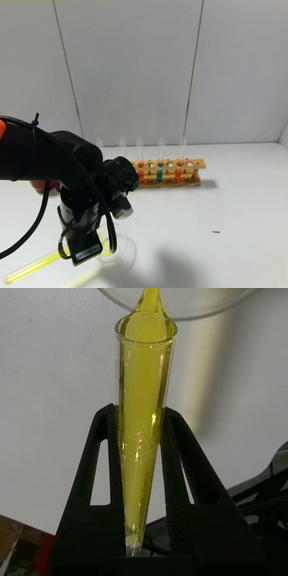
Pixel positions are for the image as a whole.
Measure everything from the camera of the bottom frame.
[INFO] camera range gap the spot at pixel 217,421 over the spot at pixel 5,316: 4.9 centimetres
[INFO] the container near 212,292 → the spot at pixel 282,348 length: 7.9 centimetres
[INFO] estimated depth of the container near 212,292: 12.3 centimetres
[INFO] depth reading for the spot at pixel 282,348: 18.0 centimetres
[INFO] the spot at pixel 53,409 z distance from camera: 25.4 centimetres
[INFO] the spot at pixel 191,366–the spot at pixel 217,421 distance: 5.8 centimetres
[INFO] sensor-to-spot at pixel 191,366 distance: 19.9 centimetres
[INFO] depth reading for the spot at pixel 195,456: 10.4 centimetres
